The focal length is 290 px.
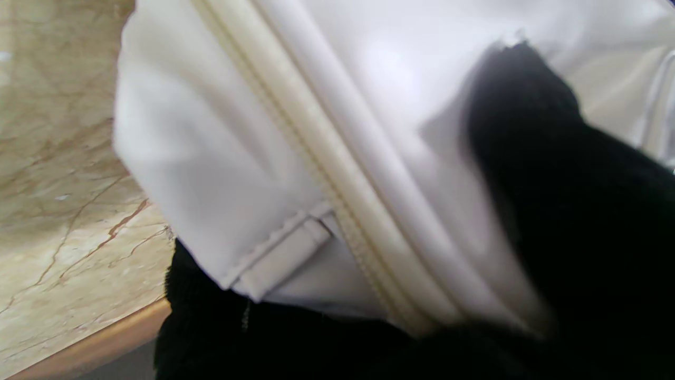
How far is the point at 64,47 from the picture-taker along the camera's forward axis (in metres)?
0.093

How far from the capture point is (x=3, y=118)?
98 millimetres

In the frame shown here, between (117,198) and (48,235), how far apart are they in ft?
0.128

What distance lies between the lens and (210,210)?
6.8 centimetres

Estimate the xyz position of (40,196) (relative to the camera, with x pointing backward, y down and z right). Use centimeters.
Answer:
(-13.3, 0.3, -13.9)

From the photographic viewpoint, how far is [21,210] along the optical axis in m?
0.133

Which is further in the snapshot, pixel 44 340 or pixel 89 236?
pixel 44 340

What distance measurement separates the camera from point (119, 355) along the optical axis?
1.056 ft

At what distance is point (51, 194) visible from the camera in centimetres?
13.6

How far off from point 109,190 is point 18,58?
0.083 metres

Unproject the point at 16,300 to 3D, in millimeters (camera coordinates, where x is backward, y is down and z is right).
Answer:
(-184, 73, -210)

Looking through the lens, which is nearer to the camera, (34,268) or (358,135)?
(358,135)

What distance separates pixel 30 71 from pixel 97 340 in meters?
0.340

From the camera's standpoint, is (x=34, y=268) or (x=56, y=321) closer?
(x=34, y=268)

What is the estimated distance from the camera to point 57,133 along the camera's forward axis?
0.114 metres

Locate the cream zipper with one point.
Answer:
(338, 211)

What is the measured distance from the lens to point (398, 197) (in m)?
0.058

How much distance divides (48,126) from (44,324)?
0.222 metres
